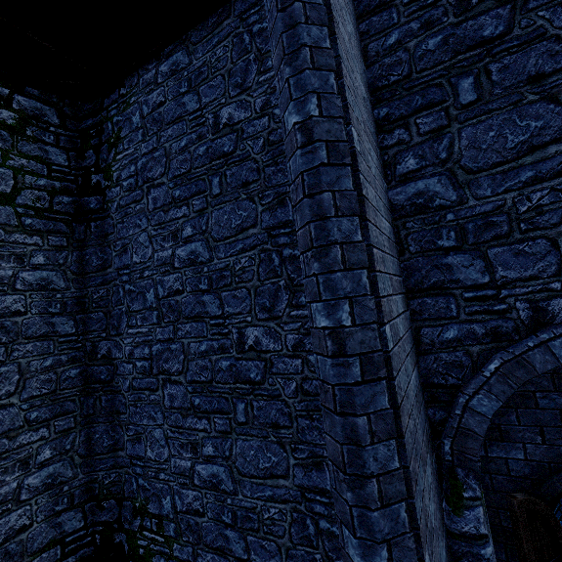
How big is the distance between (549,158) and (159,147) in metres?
5.60

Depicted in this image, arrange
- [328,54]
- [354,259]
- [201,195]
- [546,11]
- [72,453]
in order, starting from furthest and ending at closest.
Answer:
1. [72,453]
2. [201,195]
3. [546,11]
4. [328,54]
5. [354,259]

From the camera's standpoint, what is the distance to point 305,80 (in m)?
2.25

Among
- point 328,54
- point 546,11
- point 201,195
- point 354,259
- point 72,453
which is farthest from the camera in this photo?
point 72,453

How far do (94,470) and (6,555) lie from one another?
147 centimetres

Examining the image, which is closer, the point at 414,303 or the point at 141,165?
the point at 414,303

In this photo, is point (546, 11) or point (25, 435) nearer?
point (546, 11)

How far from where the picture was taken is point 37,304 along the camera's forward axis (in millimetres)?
5648

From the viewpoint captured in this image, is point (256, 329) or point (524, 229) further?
point (256, 329)

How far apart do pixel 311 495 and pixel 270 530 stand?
895mm

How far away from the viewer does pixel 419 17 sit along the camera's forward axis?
11.8 feet

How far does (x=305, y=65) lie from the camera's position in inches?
88.4

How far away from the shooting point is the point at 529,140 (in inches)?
124

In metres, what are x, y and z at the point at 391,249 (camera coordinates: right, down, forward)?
(1.10, -0.32, 3.16)

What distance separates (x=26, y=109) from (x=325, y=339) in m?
7.56

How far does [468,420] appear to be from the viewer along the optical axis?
3284 millimetres

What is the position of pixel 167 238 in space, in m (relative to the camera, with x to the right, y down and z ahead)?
(-2.02, -0.76, 5.46)

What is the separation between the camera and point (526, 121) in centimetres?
315

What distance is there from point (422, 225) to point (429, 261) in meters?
0.41

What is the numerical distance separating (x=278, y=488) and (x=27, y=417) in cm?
445

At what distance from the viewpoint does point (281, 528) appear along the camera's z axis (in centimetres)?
433

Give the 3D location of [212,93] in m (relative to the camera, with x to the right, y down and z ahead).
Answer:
(-1.14, -3.12, 5.04)

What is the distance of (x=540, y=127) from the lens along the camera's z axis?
122 inches
